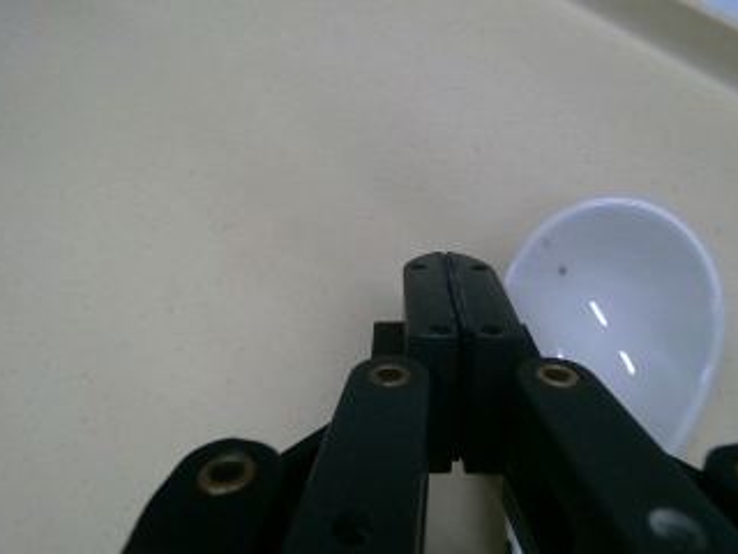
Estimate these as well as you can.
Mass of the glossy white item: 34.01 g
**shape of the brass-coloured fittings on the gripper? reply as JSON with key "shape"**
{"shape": "ring"}

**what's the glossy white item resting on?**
a beige speckled surface

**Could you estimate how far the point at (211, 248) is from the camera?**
0.134 meters

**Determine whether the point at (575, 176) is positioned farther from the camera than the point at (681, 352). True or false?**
True

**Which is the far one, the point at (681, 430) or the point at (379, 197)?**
The point at (379, 197)

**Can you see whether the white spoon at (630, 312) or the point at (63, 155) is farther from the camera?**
The point at (63, 155)

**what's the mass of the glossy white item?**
The glossy white item has a mass of 34.01 g.

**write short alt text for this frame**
A closed black gripper hovers beside a shiny white scooped piece on a beige surface.

